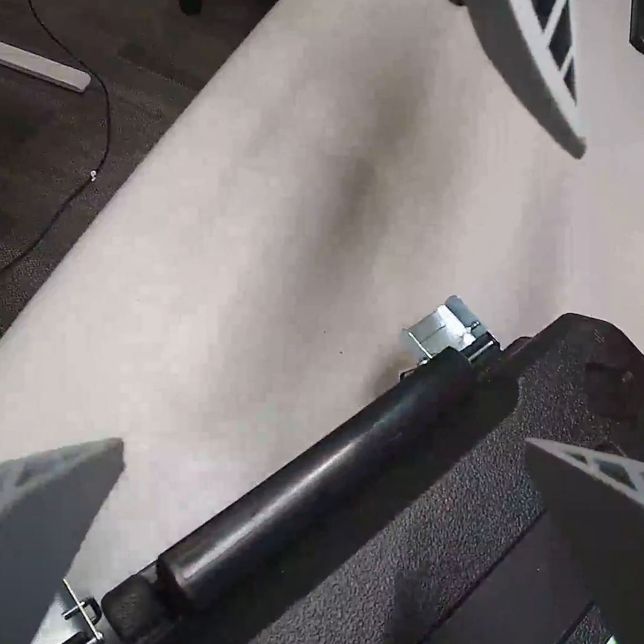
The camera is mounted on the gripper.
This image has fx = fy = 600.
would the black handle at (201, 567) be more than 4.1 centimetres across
No.

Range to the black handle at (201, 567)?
14.8 centimetres.

